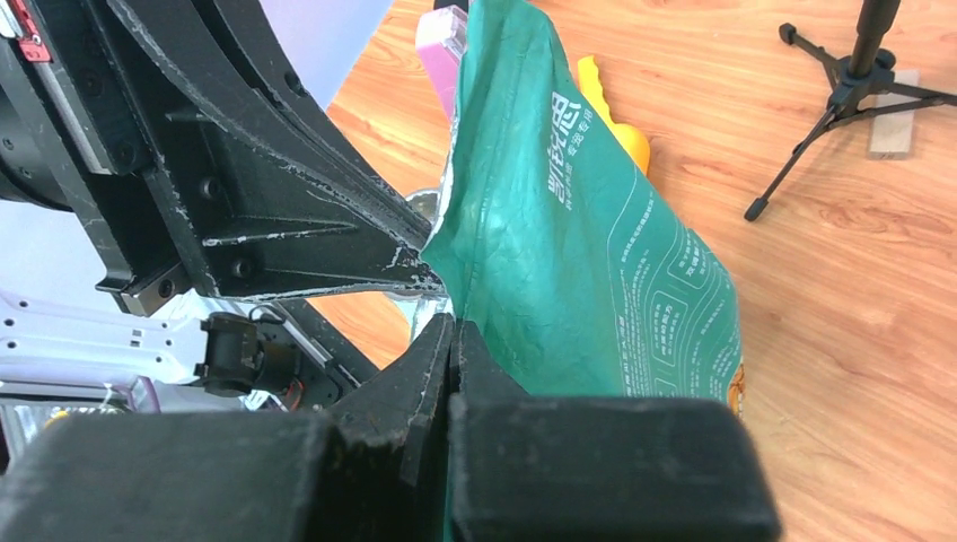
you're the gripper. is the bag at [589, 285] less than 3.1 centimeters from your fingertips? -> no
